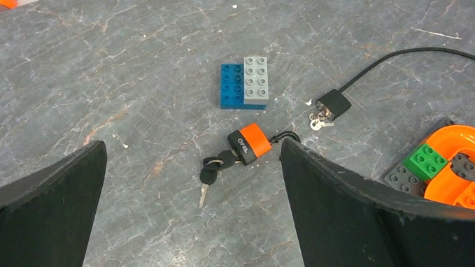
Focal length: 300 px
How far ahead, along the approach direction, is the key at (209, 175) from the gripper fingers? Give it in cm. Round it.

~10 centimetres

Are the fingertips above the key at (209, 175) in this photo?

yes

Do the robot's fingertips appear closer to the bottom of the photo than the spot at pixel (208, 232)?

no

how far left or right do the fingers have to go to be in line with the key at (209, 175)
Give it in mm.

20 millimetres to the right

